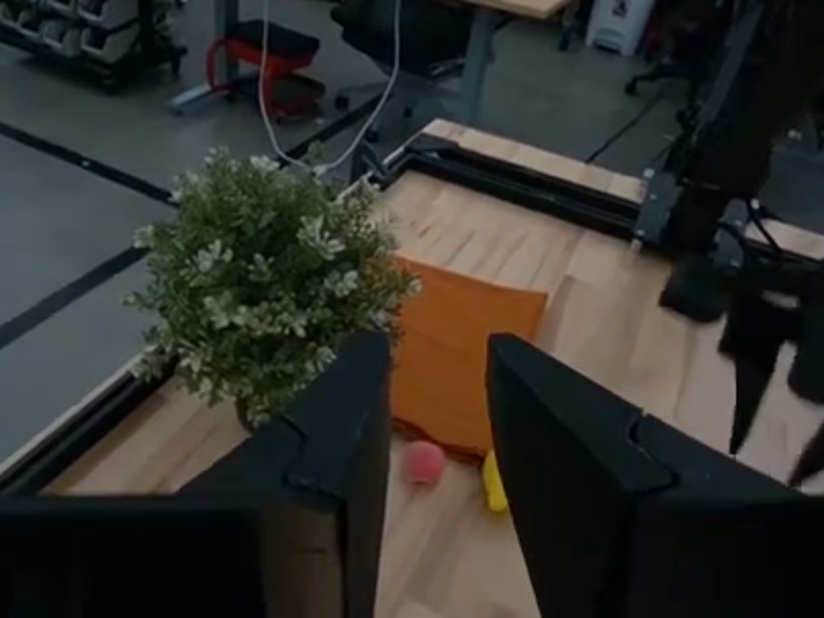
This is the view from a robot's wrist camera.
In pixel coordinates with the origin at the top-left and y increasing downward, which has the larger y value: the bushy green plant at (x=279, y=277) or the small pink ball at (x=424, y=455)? the small pink ball
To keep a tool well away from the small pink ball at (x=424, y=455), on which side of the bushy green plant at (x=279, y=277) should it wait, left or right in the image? left
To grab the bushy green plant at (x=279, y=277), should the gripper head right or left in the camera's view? left
